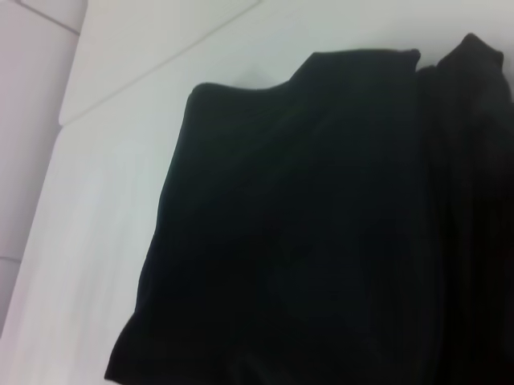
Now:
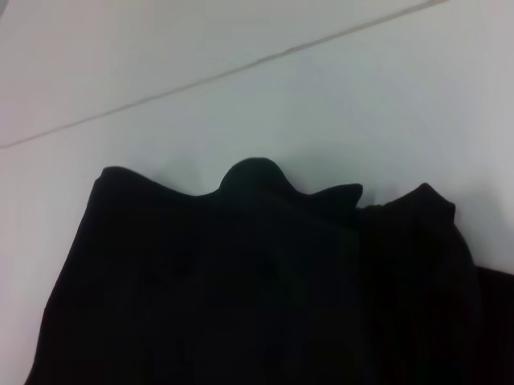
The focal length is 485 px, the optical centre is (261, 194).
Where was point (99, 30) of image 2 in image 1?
out of view
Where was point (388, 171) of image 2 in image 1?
[442, 39]
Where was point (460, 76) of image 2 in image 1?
out of view
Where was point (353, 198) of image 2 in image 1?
[409, 70]
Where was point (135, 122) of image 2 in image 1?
[214, 49]
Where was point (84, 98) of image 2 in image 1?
[171, 38]
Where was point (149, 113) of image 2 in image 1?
[226, 38]
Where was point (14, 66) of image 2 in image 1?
[111, 24]
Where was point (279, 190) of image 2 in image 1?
[342, 78]
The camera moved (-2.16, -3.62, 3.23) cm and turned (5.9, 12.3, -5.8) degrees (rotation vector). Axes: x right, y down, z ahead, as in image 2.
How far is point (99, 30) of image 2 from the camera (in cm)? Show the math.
Match in image 1: out of view, so can't triangulate
Depth ≈ 54.2 cm
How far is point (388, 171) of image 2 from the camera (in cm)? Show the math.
Match in image 1: (442, 39)
Lens distortion: small
Without the rotation = (442, 39) rotated by (-5.9, -12.3, 5.8) degrees = (339, 112)
Disparity in y = 112 − 171 = -59 px
Pixels from centre = 112 − 194 = -82 px
Depth = (focal length × move down − pixels from centre × move ahead) / disparity = (485 × (-3.62) − (-82) × 3.23) / (-59) = (-1755.7 − (-264.86)) / (-59) = -1490.84 / (-59) = 25.3 cm
